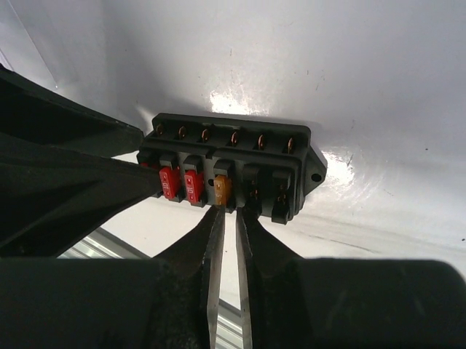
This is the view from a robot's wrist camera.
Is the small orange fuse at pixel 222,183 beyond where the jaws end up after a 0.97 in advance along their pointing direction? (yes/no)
No
